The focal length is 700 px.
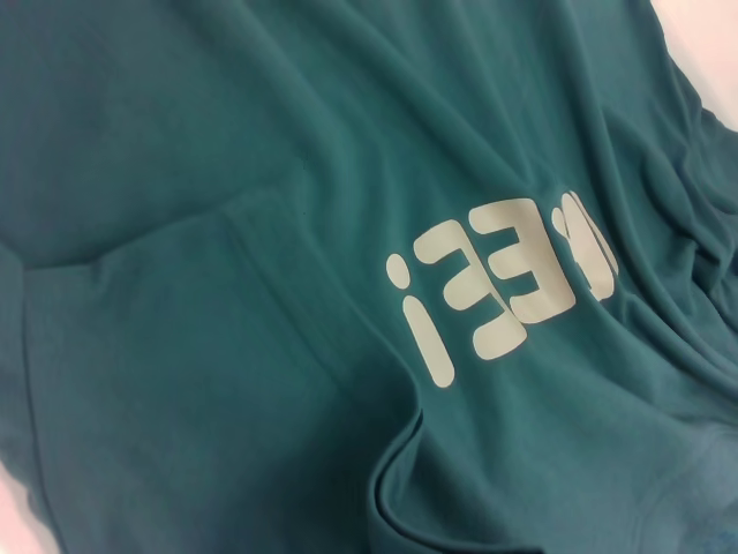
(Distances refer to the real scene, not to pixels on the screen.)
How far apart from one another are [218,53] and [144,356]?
0.388ft

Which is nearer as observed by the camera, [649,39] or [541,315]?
[541,315]

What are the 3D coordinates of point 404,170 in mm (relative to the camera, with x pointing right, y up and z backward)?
(17, 45, -283)

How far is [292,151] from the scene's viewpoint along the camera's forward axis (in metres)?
0.254

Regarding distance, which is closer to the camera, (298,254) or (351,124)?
(298,254)

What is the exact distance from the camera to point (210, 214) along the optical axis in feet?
0.730

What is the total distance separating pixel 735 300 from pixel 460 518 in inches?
8.79

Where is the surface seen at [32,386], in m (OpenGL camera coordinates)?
(-0.081, -0.026, -0.175)

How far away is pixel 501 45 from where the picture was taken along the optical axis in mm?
344

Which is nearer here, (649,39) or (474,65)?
(474,65)

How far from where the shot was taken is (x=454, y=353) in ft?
0.856

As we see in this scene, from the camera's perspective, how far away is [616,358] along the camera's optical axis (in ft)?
0.987

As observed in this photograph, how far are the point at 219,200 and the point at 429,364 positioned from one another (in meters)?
0.094

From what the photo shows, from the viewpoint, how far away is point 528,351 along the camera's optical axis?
276 mm

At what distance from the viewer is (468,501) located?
234mm

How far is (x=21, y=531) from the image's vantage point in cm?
17.2

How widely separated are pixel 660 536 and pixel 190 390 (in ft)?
0.657

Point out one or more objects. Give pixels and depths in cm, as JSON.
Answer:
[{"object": "lettering", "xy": [547, 271], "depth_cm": 29.9}]
